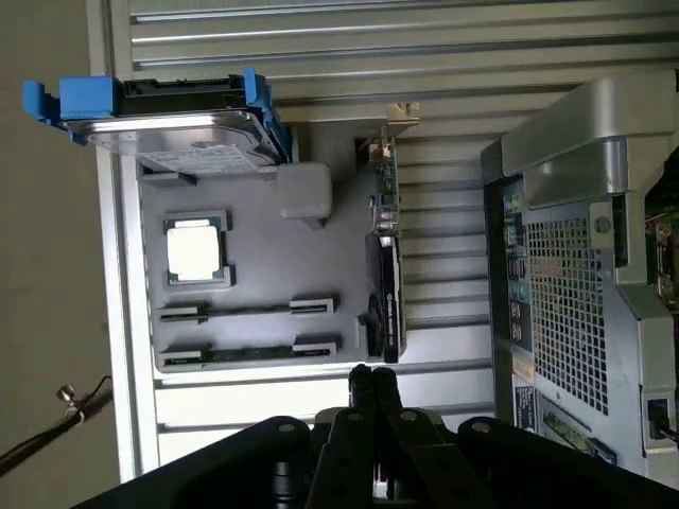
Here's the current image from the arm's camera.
What is the true 3D distance from the grey tray at 265,238 to the ram at 248,350?
9.6 centimeters
What is the true 3D distance from the square processor chip at 196,252 to the green card at 386,306?
16.4 centimeters
What is the true 3D distance from pixel 236,451 to pixel 606,53?
43.4 centimeters
What is the true 3D distance from pixel 472,39 to pixel 247,81?
25.2 centimeters
What is the true 3D distance from pixel 36,137 to pixel 659,159?
148.5 centimeters
Does the ram at 248,350 appear deeper in the image than the green card at 386,306?
yes
Measure how much further back pixel 472,39 is relative to pixel 247,81.
16.3 centimeters
Work out how far pixel 236,451 is from the camera's viewpoint.
9.0 centimeters
